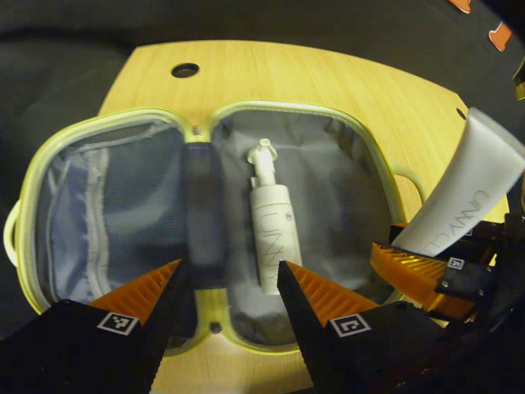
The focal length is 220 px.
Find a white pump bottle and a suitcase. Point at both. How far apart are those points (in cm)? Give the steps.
White pump bottle: at (272, 229), depth ~ 21.3 cm
Suitcase: at (207, 132), depth ~ 22.5 cm
Difference in the image plane ~ 13.2 cm
Depth difference = 22.5 - 21.3 = 1.2 cm
Total distance = sqrt(difference in the image plane**2 + depth difference**2) = sqrt(13.2**2 + 1.2**2) = 13.3 cm
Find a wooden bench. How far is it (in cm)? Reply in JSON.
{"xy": [290, 74], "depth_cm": 38.9}
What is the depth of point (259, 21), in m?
0.356
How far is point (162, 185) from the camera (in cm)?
22.1
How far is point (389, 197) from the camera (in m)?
0.216
